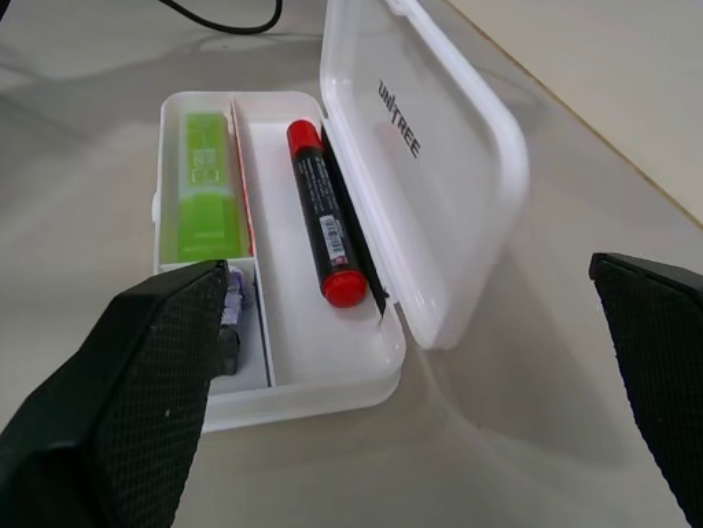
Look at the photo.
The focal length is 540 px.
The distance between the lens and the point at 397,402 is 0.198 m.
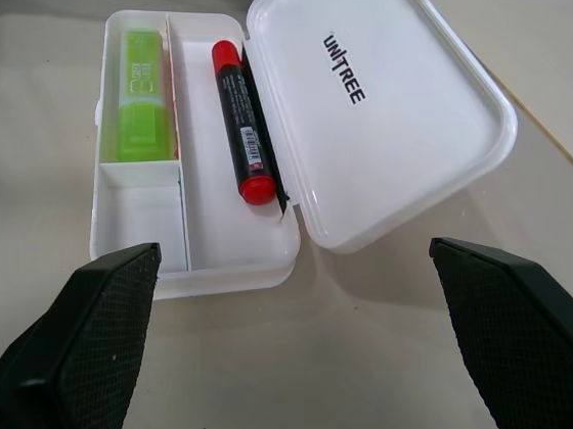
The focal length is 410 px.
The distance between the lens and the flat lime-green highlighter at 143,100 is 0.201 m.
